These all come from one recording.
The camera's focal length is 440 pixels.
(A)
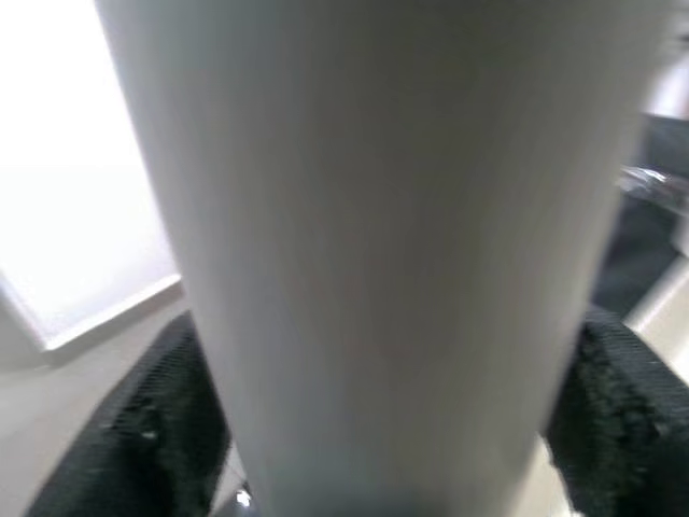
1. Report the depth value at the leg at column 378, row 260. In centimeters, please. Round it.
roughly 5cm
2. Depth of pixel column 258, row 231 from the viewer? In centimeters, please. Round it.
roughly 6cm
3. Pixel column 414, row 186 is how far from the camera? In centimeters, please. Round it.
roughly 5cm
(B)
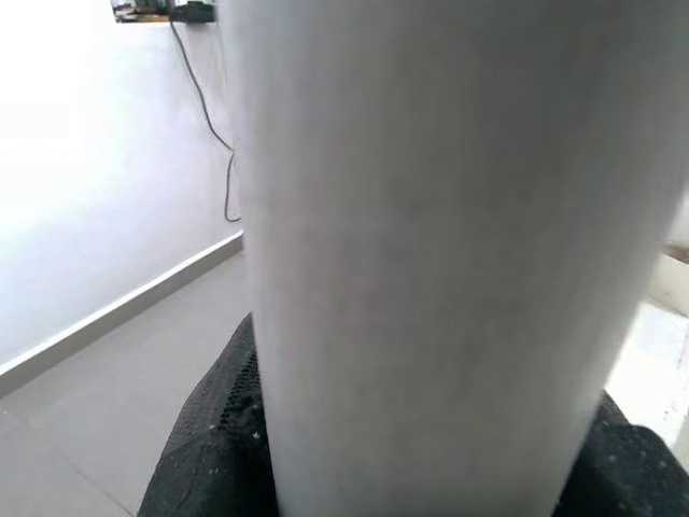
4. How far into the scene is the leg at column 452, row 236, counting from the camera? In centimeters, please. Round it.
roughly 6cm
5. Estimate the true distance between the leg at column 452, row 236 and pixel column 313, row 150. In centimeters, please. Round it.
roughly 2cm
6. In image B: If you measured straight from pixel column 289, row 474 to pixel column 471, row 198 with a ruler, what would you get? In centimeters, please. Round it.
roughly 5cm
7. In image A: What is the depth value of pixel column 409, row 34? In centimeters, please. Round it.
roughly 5cm
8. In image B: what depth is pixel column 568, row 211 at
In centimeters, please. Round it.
roughly 6cm
